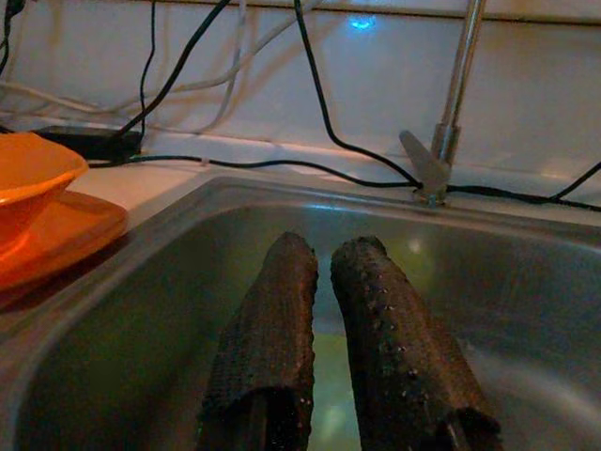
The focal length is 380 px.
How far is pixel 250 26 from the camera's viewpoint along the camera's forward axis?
1.432ft

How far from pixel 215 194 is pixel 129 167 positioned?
0.148 m

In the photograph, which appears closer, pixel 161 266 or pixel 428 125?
pixel 161 266

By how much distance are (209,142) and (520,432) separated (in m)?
0.484

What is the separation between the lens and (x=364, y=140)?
46.6cm

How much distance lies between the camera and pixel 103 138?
49.0 cm

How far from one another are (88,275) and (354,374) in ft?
0.741

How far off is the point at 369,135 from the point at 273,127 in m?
0.124

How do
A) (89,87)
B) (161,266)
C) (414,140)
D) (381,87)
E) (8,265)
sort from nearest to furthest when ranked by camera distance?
1. (8,265)
2. (161,266)
3. (414,140)
4. (381,87)
5. (89,87)

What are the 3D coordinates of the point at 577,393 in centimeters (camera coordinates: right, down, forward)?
(28.4, 17.6, 37.7)

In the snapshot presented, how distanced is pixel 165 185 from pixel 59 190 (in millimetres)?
187

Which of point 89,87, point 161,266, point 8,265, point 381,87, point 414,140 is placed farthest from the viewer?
point 89,87

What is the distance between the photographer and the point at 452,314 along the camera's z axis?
42.3 cm

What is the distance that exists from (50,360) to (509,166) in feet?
1.595

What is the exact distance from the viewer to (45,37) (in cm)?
49.7

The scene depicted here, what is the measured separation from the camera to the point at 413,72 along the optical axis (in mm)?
425

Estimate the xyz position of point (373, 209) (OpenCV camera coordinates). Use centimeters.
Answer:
(8.1, -1.3, 40.9)

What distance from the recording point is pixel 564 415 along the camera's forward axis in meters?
0.374

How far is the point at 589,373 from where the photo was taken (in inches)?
14.63

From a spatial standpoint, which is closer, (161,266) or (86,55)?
(161,266)

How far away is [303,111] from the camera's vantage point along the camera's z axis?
0.470m

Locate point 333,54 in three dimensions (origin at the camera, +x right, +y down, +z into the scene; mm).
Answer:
(41, -194, 434)
